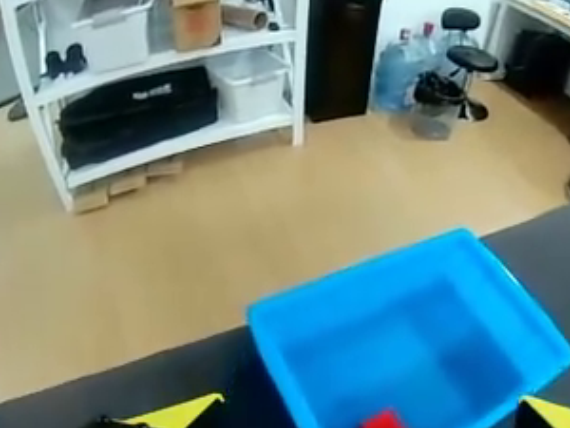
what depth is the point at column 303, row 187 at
About 1.67 meters
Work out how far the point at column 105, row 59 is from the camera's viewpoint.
About 1.27 meters
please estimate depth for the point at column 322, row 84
About 1.88 meters
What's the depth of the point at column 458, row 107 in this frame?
About 1.84 meters
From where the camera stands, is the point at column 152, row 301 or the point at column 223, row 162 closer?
The point at column 152, row 301
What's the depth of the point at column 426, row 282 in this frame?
About 0.38 meters
